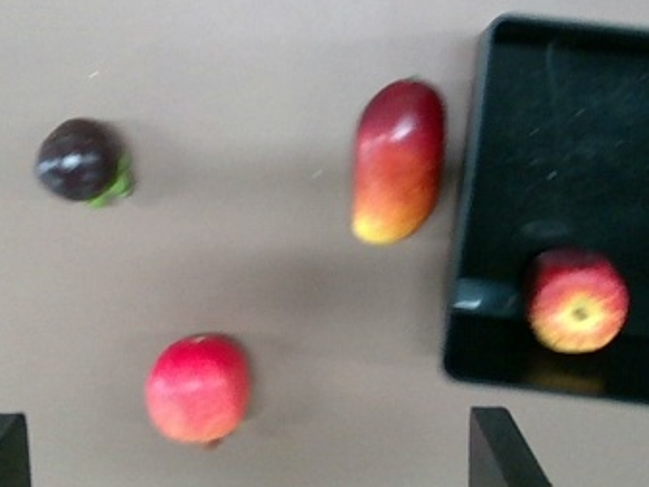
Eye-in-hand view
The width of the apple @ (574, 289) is seven centimetres.
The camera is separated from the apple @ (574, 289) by fifty-two centimetres.
